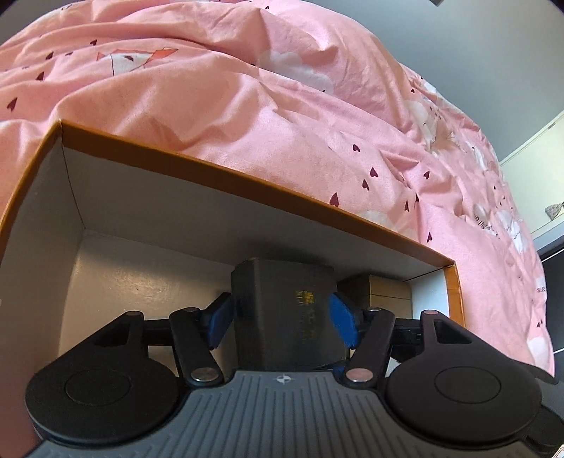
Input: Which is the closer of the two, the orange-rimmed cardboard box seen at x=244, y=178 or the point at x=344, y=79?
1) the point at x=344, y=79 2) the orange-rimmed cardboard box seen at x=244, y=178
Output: 2)
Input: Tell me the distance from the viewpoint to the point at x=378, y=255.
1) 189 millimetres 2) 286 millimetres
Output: 1)
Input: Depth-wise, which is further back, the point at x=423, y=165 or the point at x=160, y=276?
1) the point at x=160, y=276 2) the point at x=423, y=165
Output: 2)
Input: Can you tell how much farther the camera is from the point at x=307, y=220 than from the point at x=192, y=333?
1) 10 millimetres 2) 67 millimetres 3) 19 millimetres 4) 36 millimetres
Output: 2)
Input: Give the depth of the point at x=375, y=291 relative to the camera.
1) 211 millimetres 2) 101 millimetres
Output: 1)
